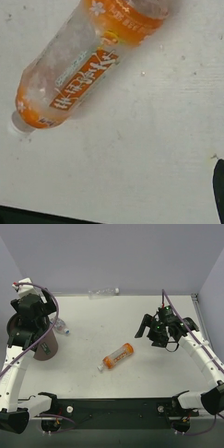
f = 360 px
(1) Let me know whether the point at column 146, row 84 is farther from the camera than 0.5 m. (Y/N)
Solution: N
(2) What's the camera's distance to the orange bottle located at column 84, row 52? Report lengths in m.
Solution: 0.299
(3) Okay, how far behind the point at column 41, row 86 does the point at column 22, row 144 sit? Report lengths in m.
Solution: 0.132
(4) Give me the range from the camera to the point at column 187, row 40. Report lengths in m.
Solution: 0.318
(5) Find the distance between the orange bottle located at column 84, row 52 and the point at column 41, row 86. Report lengths in m.
Solution: 0.062
(6) Give me the range from the camera to the point at column 156, row 43. Report lengths in m.
Solution: 0.332
(7) is the camera less than 0.2 m away from the point at column 198, row 83
(Y/N)
Solution: N
(8) The point at column 106, row 90 — depth? Report lengths in m.
Solution: 0.377
